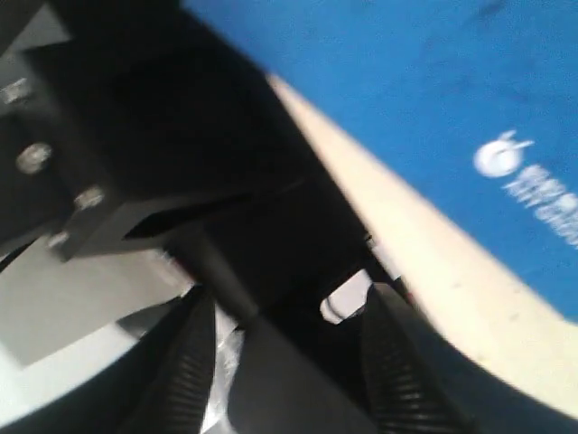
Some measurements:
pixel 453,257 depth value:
14.9 cm
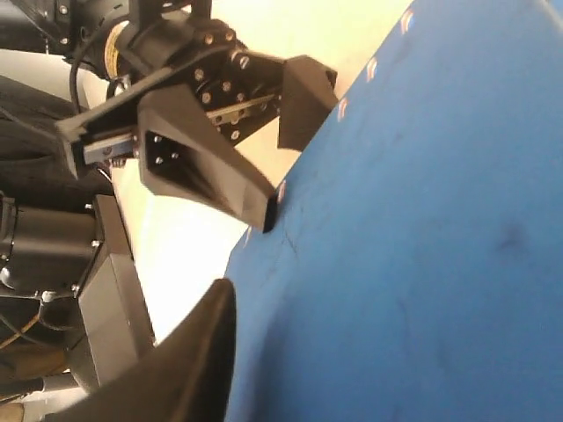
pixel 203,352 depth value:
6.8 cm
